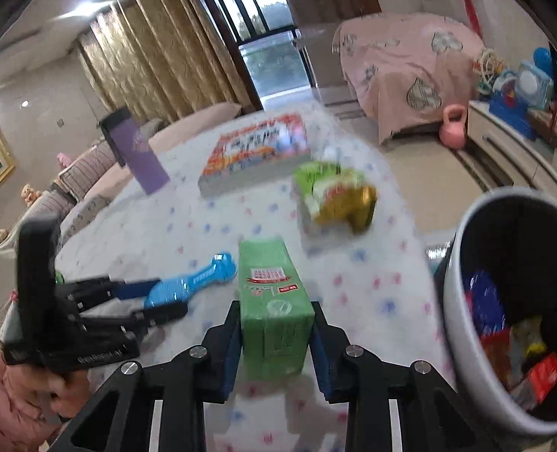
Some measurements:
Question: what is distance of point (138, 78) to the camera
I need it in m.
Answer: 1.756 m.

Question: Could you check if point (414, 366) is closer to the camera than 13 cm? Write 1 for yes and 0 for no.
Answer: 1

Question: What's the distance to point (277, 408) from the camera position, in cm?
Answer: 11.2 cm.

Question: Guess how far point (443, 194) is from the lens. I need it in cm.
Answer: 82.2 cm.

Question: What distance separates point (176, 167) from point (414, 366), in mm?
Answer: 542 mm.

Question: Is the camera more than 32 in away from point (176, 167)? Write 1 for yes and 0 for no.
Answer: 0

